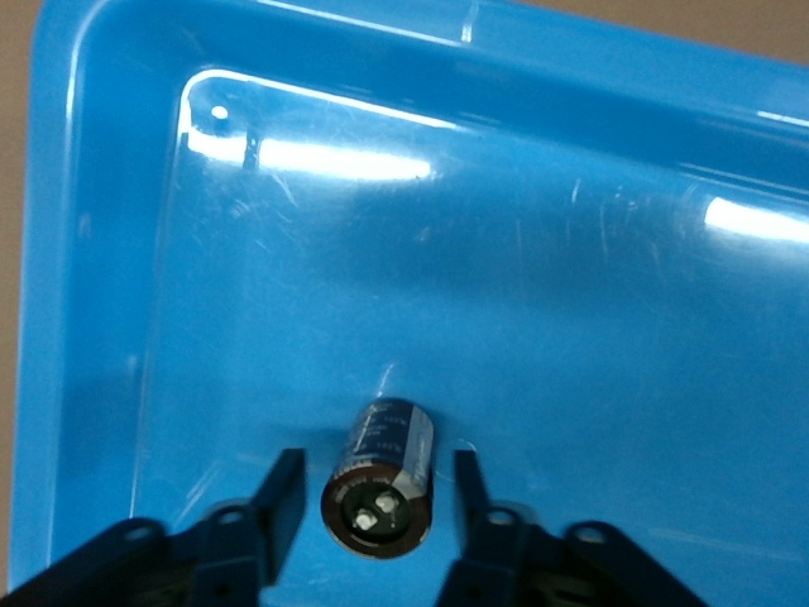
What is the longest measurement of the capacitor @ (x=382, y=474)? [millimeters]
51 mm

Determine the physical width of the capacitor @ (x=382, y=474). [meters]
0.028 m

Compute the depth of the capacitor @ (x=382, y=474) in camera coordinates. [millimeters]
131 mm

